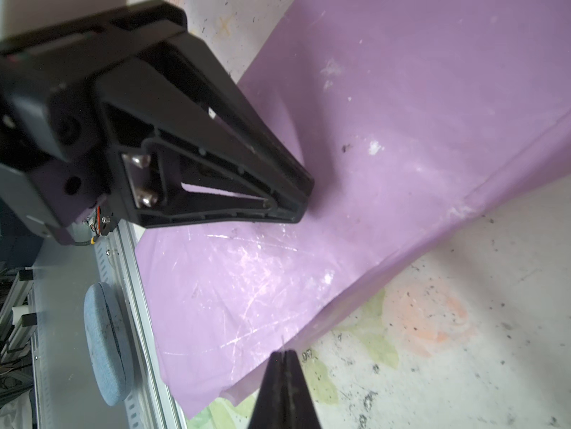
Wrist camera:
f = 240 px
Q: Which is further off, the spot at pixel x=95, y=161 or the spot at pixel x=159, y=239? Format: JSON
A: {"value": "spot at pixel x=159, y=239"}
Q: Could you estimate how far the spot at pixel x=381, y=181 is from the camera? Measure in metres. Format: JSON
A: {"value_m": 0.099}
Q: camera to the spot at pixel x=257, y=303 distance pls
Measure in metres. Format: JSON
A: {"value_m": 0.127}
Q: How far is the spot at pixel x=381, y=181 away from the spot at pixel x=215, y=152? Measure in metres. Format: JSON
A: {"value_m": 0.066}
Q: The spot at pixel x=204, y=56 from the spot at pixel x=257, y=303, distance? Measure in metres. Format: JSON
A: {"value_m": 0.110}
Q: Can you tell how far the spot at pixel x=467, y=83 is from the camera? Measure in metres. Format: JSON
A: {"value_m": 0.086}
